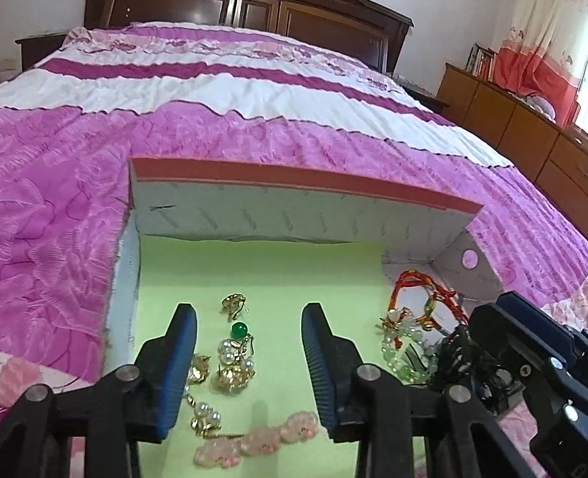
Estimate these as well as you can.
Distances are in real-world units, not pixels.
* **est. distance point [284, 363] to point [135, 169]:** 13.8 cm
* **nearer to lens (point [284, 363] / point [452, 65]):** Point [284, 363]
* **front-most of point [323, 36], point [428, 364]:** Point [428, 364]
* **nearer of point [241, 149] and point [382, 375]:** Point [382, 375]
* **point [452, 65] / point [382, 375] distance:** 250.3 cm
